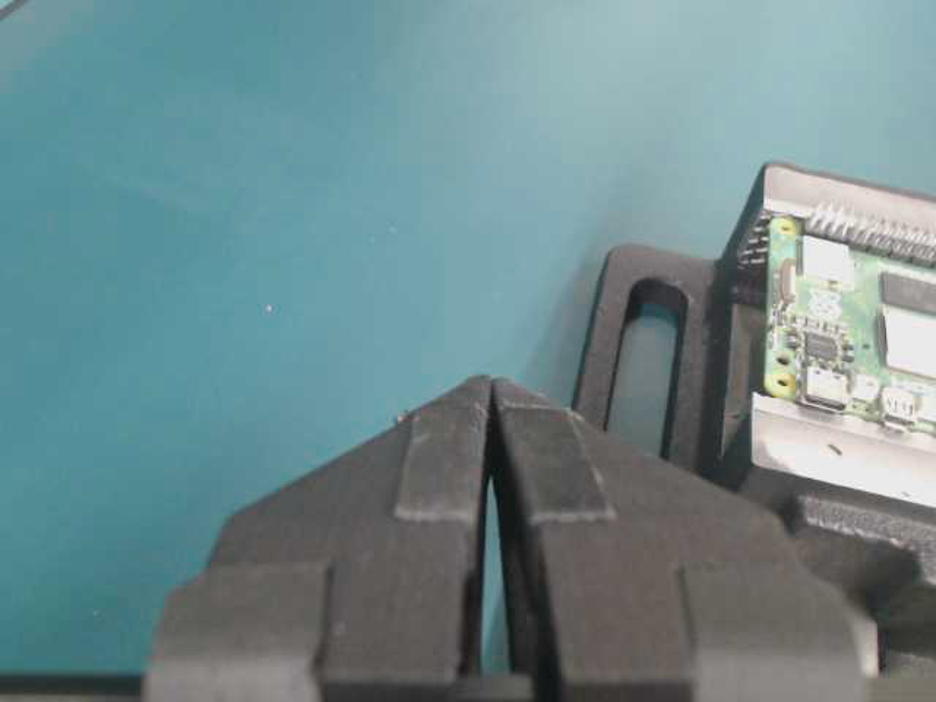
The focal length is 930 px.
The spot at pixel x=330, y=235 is 0.00 m above the tabletop.
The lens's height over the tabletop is 0.21 m.
